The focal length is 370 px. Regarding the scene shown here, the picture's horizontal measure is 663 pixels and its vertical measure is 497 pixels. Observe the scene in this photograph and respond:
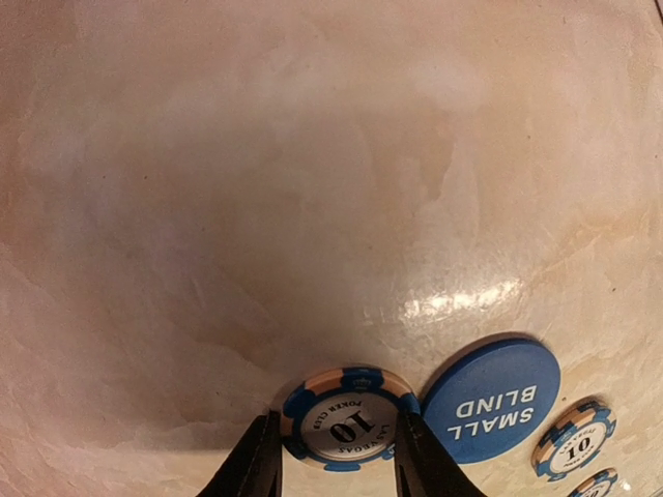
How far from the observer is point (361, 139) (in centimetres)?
7.4

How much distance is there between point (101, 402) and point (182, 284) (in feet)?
0.173

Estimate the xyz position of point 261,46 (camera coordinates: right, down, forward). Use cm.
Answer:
(-1.5, -4.2, 6.6)

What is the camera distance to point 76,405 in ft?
0.292

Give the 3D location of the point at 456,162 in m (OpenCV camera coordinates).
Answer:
(0.028, -0.019, 0.077)

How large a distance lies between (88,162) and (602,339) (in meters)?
0.158

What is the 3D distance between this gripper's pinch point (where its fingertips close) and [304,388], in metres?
0.018

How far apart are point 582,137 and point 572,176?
0.037 ft

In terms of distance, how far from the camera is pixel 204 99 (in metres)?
0.069

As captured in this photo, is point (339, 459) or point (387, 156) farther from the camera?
point (339, 459)

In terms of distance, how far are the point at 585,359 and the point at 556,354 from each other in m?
0.016

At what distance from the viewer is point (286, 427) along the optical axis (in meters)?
0.092

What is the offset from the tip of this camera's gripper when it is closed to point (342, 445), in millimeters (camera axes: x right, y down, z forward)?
(2, 6, 1)

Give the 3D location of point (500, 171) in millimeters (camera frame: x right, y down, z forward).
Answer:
(39, -18, 78)

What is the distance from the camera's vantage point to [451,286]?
8.6 cm

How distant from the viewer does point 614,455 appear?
0.125 m

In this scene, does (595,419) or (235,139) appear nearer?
(235,139)

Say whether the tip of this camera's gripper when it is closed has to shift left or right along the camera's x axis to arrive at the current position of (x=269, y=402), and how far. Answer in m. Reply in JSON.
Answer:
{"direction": "left", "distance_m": 0.018}

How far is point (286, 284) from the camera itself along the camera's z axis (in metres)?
0.082

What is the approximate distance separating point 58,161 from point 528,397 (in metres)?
0.147

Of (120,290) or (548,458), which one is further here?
(548,458)

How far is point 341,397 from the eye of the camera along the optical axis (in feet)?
0.295

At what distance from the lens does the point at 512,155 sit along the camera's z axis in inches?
3.05

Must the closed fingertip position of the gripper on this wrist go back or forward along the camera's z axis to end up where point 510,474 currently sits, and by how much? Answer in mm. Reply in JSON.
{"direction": "forward", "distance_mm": 20}
